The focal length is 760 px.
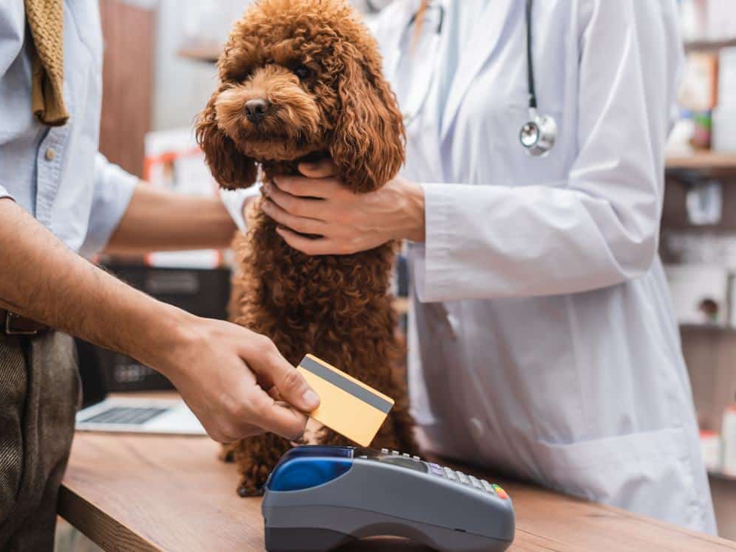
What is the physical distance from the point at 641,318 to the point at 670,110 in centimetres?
29

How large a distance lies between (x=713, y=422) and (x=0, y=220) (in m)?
2.81

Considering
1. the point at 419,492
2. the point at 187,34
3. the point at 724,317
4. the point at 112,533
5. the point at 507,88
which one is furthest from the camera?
the point at 187,34

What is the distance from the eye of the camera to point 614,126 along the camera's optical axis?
0.93m

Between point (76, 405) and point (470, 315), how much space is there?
549 millimetres

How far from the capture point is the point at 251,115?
82 cm

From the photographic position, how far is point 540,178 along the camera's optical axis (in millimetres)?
1017

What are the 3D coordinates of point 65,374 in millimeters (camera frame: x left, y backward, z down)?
(386, -984, 126)

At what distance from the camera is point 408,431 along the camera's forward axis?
3.40 feet

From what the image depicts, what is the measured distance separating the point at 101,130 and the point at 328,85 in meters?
2.67

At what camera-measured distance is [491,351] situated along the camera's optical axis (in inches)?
41.9

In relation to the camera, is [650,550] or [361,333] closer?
[650,550]

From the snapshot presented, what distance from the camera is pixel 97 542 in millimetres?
888

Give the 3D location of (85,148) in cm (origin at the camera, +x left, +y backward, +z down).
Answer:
(37, -100, -17)

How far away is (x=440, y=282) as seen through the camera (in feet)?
3.04

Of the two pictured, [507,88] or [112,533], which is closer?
[112,533]

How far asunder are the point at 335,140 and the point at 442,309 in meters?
0.35

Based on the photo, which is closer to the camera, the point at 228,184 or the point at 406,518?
the point at 406,518

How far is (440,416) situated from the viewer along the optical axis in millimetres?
1179

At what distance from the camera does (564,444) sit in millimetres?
1007

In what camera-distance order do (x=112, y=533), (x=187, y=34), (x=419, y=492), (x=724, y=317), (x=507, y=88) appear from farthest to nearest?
1. (x=187, y=34)
2. (x=724, y=317)
3. (x=507, y=88)
4. (x=112, y=533)
5. (x=419, y=492)

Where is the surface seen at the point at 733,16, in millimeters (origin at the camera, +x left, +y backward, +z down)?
(-1301, -2660, -924)

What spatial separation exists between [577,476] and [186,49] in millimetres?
2777
